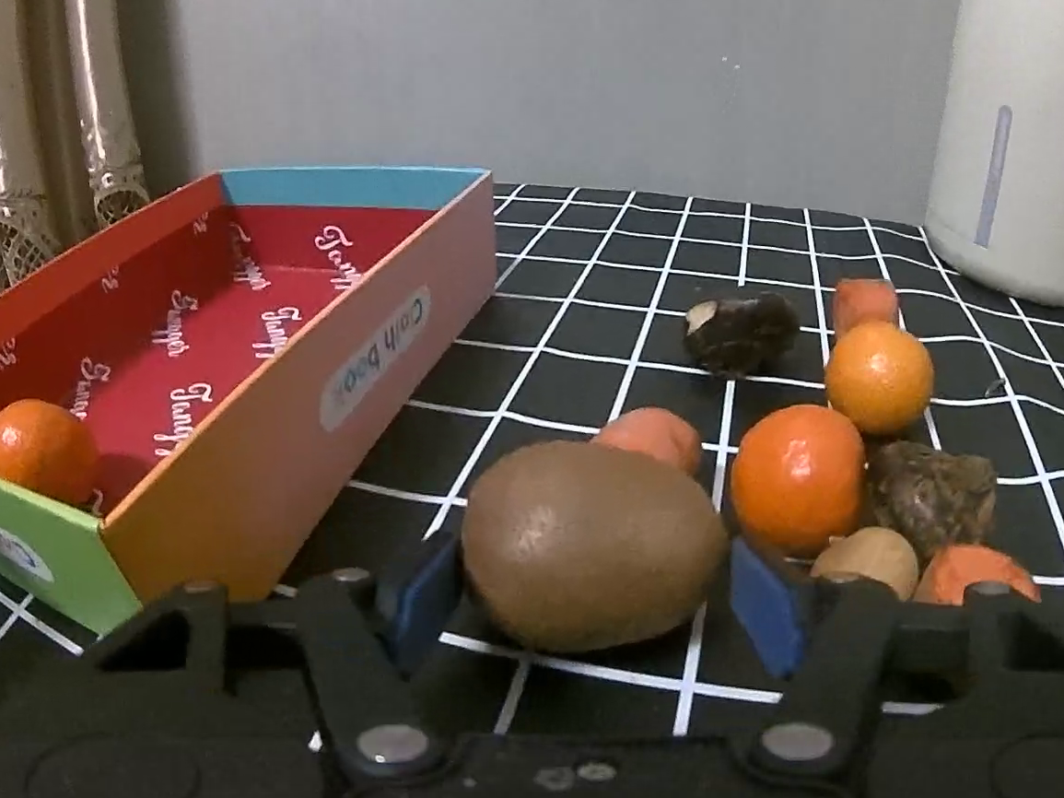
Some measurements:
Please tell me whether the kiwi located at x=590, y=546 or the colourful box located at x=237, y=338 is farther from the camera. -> The colourful box lies farther out.
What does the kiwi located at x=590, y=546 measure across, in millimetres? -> Probably around 55mm.
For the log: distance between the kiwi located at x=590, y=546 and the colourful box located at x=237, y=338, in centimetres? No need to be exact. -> Close to 22cm.
